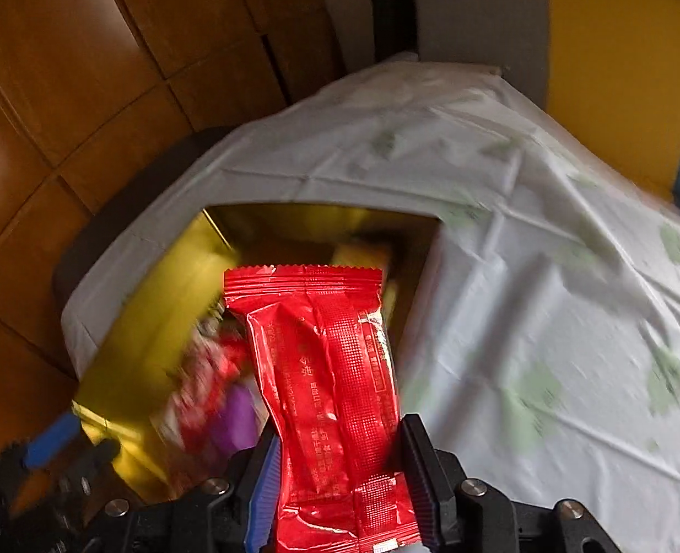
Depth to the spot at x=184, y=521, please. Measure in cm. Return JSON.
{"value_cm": 5.5}
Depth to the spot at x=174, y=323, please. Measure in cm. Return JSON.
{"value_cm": 33.4}
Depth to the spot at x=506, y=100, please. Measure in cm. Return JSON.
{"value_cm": 53.4}
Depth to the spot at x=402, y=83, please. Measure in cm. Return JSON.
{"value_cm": 61.6}
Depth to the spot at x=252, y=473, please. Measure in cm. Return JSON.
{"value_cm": 7.7}
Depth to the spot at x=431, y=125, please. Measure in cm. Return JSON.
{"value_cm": 42.2}
